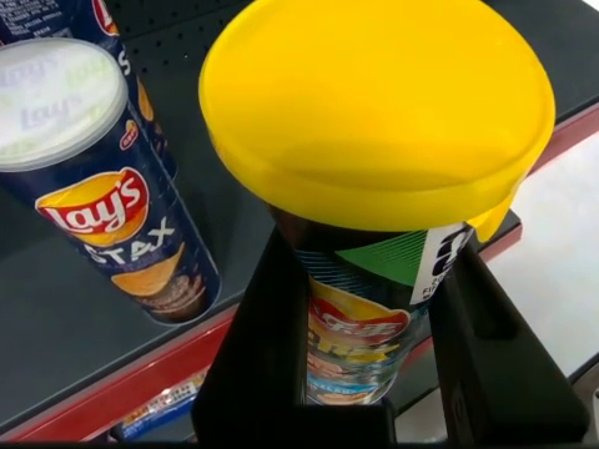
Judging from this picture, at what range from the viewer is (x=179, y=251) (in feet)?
0.850

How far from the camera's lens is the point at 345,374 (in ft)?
0.398

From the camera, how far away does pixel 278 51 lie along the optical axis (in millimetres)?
75

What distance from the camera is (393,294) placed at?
0.276 ft

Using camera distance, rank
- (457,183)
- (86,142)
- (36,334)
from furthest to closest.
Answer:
(36,334), (86,142), (457,183)

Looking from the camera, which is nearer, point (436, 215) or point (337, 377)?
point (436, 215)

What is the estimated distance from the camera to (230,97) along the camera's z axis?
0.234 ft

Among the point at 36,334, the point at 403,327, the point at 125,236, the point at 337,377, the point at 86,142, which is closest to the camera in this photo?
the point at 403,327

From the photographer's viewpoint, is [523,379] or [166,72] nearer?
[523,379]

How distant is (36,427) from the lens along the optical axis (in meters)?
0.298

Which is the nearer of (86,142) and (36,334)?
(86,142)

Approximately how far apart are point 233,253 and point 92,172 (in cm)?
18.4

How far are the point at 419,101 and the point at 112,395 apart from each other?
0.327m

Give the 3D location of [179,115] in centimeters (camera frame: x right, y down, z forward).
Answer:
(-12.6, -11.5, 44.6)

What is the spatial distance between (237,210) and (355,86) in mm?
315

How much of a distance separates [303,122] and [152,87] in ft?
1.485

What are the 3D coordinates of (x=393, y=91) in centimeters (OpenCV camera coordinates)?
(1.6, -2.3, 6.9)

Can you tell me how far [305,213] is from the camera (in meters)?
0.067

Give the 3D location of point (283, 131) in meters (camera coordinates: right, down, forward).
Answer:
(-0.002, -0.015, 0.067)

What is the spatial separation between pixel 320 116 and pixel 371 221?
0.019 m

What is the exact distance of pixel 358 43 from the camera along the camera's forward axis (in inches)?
2.94

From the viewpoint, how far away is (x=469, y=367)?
7.3 centimetres

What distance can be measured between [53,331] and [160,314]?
96mm
